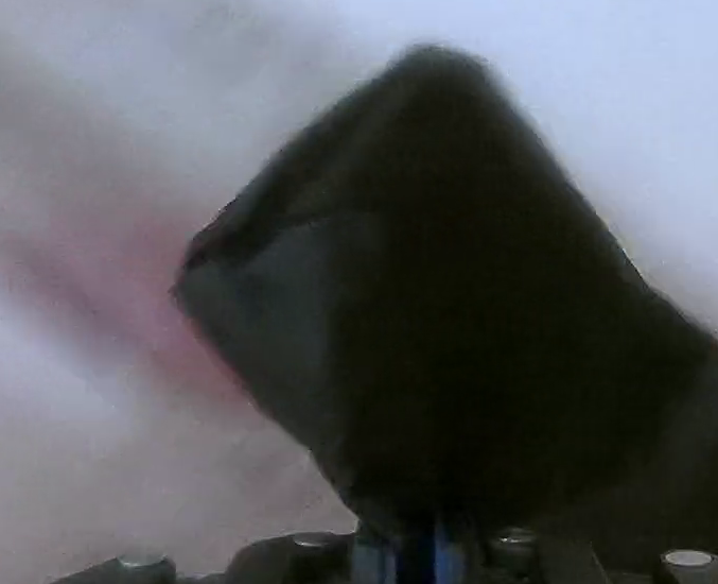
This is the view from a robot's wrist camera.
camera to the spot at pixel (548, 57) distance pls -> 41.9 cm.
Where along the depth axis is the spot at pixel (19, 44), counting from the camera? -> 40.9 cm.
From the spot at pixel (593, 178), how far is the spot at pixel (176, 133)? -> 22.6 cm.
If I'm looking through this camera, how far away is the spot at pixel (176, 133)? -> 41.0 cm.
